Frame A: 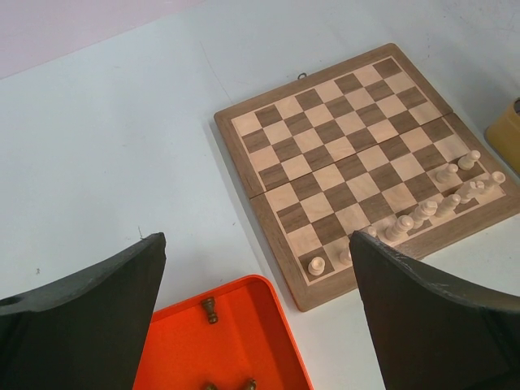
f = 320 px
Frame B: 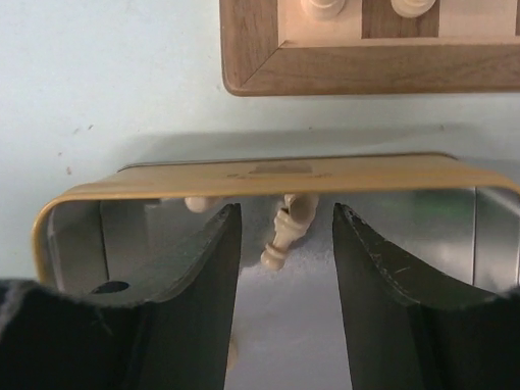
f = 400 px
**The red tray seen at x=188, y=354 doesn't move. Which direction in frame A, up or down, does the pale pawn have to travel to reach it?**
Down.

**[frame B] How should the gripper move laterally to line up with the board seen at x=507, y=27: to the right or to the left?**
Right.

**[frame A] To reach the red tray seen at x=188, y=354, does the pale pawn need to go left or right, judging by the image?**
Left.

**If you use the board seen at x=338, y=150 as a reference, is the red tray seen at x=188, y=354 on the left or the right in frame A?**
Left.

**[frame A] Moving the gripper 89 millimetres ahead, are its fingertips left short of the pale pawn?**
Yes.

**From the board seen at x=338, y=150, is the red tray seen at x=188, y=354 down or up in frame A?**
Down.

